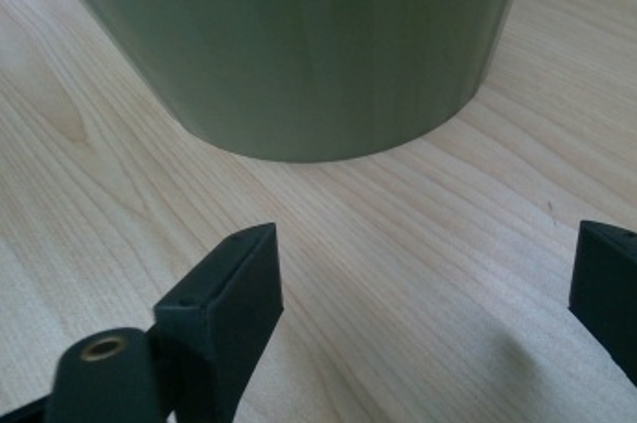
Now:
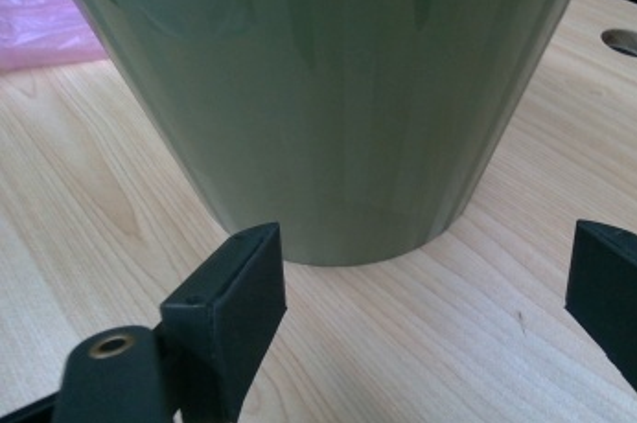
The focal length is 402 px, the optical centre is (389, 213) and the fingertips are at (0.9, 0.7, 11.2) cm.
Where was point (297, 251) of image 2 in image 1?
[271, 153]
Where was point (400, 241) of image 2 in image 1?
[395, 136]
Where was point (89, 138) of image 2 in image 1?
[30, 43]
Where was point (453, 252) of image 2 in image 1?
[463, 139]
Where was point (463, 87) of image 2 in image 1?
out of view
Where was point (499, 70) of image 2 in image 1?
out of view
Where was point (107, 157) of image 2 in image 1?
[51, 61]
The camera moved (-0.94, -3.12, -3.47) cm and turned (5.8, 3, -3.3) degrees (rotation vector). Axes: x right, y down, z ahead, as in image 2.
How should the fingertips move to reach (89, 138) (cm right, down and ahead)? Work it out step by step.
In image 1: (30, 43)
Lens distortion: small
Corrected for the turn = (30, 43) rotated by (-5.8, -3, 3.3) degrees = (16, 61)
Shift in y = 61 - 138 = -77 px
Pixels from centre = 61 - 213 = -152 px
Depth = (focal length * move down - pixels from centre * move ahead) / shift = (402 * (-3.12) - (-152) * (-3.47)) / (-77) = (-1254.24 - 527.44) / (-77) = -1781.68 / (-77) = 23.1 cm
Right of the camera: about -17.5 cm
Down from the camera: about -4.3 cm
Offset = (right, down, depth) - fingertips = (-17.5, -4.3, 23.1) - (0.9, 0.7, 11.2) = (-18.4, -5.0, 11.9) cm
Between the fingers? no
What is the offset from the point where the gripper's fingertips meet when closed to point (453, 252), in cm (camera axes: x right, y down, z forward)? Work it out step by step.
In image 1: (463, 139)
Lens distortion: small
Corrected for the turn = (463, 139) rotated by (-5.8, -3, 3.3) degrees = (443, 185)
Shift in y = 185 - 252 = -67 px
Pixels from centre = 185 - 213 = -28 px
Depth = (focal length * move down - pixels from centre * move ahead) / shift = (402 * (-3.12) - (-28) * (-3.47)) / (-67) = (-1254.24 - 97.16) / (-67) = -1351.4 / (-67) = 20.2 cm
Right of the camera = (x - centre x) * depth / focal length = (453 - 389) * 20.2 / 402 = 3.2 cm
Down from the camera = (y - centre y) * depth / focal length = (252 - 213) * 20.2 / 402 = 2.0 cm
Offset = (right, down, depth) - fingertips = (3.2, 2.0, 20.2) - (0.9, 0.7, 11.2) = (2.3, 1.3, 9.0) cm
Between the fingers? no
